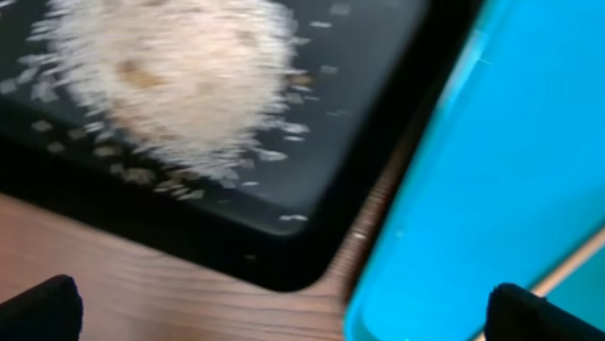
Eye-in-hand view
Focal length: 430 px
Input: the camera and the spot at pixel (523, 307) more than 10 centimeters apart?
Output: No.
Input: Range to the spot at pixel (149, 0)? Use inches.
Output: 7.7 inches.
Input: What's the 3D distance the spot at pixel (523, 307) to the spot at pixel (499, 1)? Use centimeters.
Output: 17.0 centimeters.
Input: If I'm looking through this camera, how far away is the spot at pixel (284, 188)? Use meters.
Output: 0.250 meters.
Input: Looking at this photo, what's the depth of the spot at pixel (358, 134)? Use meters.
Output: 0.237 meters.
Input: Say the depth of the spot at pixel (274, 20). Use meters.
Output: 0.208 meters.
